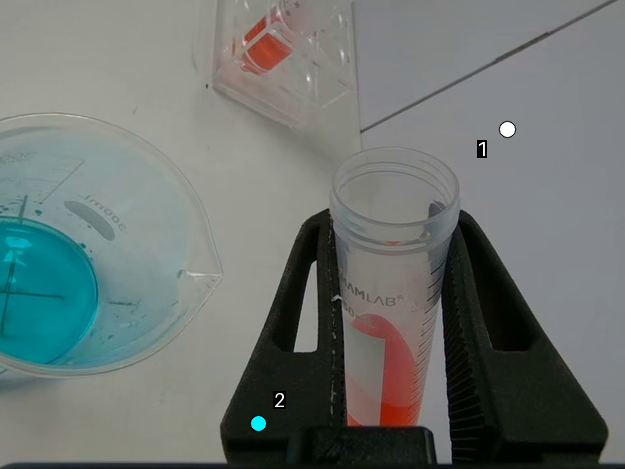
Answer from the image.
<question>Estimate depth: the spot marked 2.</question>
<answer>About 7.1 centimeters from the camera.</answer>
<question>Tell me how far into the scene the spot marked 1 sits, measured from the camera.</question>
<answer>Somewhere near 32.7 centimeters.</answer>
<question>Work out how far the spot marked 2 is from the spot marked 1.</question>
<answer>They're about 32.6 centimeters apart.</answer>
